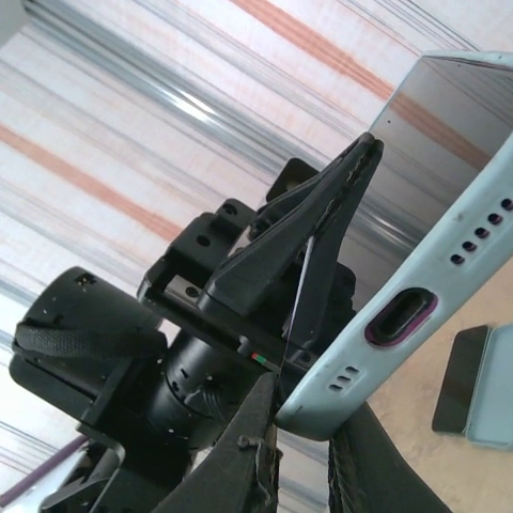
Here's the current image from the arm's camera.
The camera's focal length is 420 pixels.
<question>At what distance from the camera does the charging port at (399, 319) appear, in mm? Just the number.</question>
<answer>67</answer>
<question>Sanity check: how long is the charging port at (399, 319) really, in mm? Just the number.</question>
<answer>12</answer>
